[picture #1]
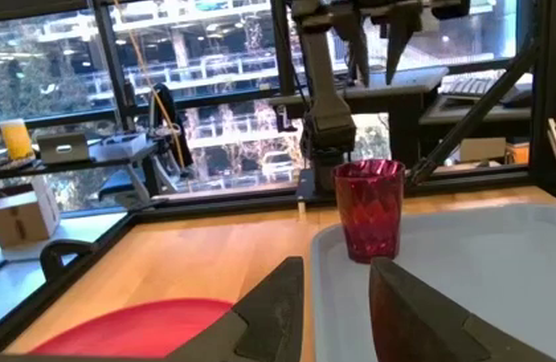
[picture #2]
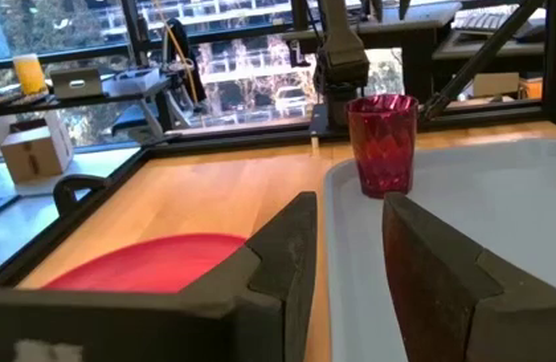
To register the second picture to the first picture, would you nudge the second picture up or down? down
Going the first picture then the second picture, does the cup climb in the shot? yes
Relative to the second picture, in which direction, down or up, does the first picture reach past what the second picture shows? up
